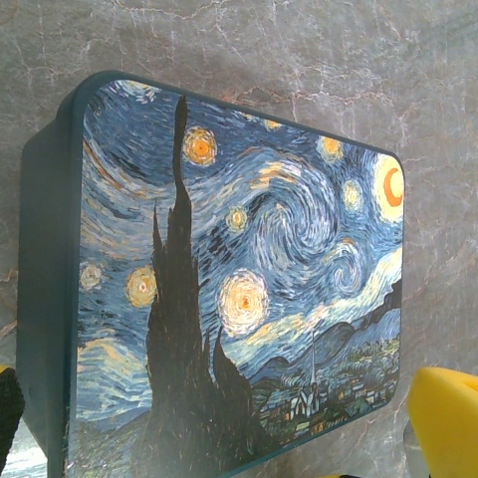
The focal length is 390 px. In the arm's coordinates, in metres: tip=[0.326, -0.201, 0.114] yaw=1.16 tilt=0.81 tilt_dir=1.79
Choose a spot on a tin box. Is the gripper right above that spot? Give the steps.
Tin box: at (233, 290)
Spot straight below the gripper: (152, 357)
Gap right in the picture ≈ 0.031 m
Gap up in the picture ≈ 0.017 m
Picture right, in the arm's axes = (cos(yaw), sin(yaw)) = (cos(1.16), sin(1.16)) = (0.399, 0.917)
Picture up, in the arm's axes = (-sin(yaw), cos(yaw)) = (-0.917, 0.399)
Move = gap right × picture right + gap up × picture up = 0.031 × (0.399, 0.917) + 0.017 × (-0.917, 0.399) = (-0.003, 0.035) m
Goal = tip + move = (0.326, -0.201) + (-0.003, 0.035) = (0.323, -0.166) m
Distance to move = √((-0.003)² + 0.035²) = 0.035 m
Lined up (within 0.02 m)? 0.035 ≥ 0.02, so no
